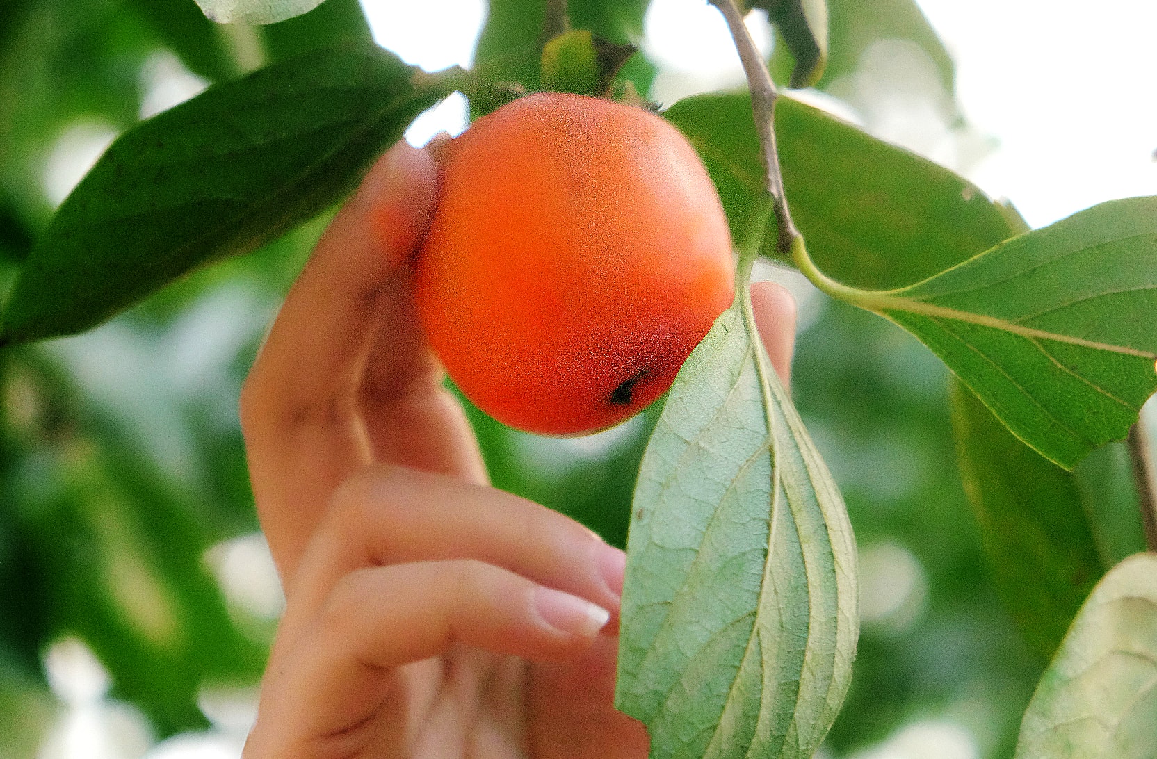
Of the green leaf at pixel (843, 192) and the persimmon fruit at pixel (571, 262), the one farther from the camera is the green leaf.
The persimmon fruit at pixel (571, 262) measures 5.4cm across.
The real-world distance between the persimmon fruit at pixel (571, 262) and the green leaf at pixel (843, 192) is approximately 8.8cm.
